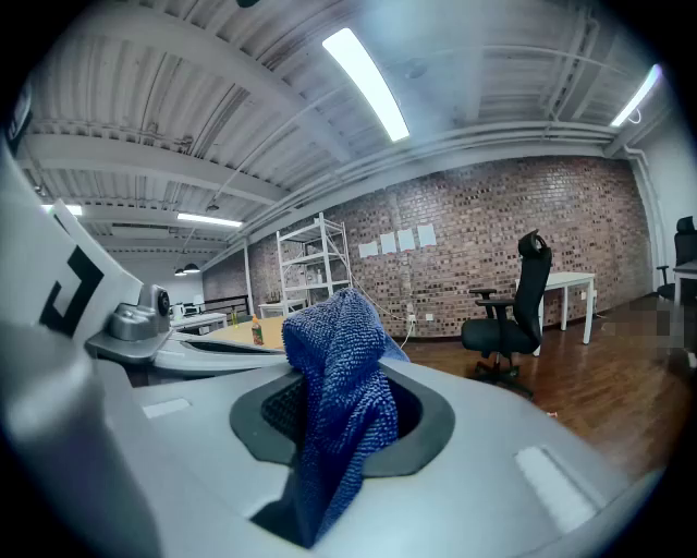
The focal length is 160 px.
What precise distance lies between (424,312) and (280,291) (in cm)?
298.3

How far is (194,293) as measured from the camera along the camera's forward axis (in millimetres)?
4569

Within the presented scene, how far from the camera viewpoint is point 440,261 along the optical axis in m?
2.031

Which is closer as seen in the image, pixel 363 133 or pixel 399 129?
pixel 399 129

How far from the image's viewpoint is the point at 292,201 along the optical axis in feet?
9.143

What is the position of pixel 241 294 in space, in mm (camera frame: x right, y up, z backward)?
(-3213, -564, -4469)

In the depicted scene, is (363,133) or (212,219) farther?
(212,219)

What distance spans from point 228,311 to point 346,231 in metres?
4.217

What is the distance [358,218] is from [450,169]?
1.556 meters

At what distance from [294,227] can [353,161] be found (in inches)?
72.66

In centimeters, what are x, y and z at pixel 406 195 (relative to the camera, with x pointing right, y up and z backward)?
(86.0, 117.3, -218.8)

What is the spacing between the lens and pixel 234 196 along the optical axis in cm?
270.7

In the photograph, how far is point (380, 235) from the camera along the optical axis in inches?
95.16

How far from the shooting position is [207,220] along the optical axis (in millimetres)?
2278

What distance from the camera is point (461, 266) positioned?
6.250 ft

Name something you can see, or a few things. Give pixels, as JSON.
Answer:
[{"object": "bottle", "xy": [256, 331]}, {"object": "cloth", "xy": [338, 404]}]

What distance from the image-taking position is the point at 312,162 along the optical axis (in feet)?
7.702

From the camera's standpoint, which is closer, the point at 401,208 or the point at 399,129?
the point at 399,129
